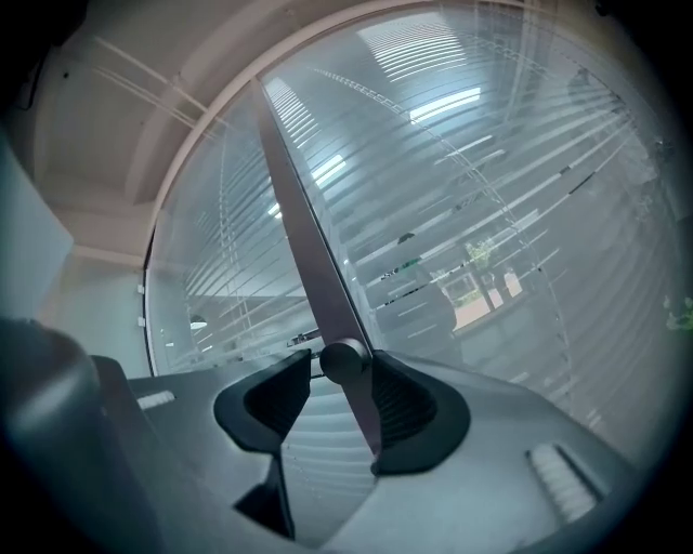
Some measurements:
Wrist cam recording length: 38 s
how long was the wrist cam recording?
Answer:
The recording was 38 seconds long.
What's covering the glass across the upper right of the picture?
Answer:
Horizontal slatted blinds
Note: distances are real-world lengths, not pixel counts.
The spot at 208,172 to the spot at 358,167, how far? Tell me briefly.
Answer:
I get 52.9 cm.
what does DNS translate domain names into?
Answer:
IP addresses
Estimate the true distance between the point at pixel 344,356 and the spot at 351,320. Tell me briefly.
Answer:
They're about 2.5 cm apart.
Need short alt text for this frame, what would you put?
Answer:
Fisheye gripper view of window blinds
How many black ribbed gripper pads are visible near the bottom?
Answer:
There are two black ribbed pads.
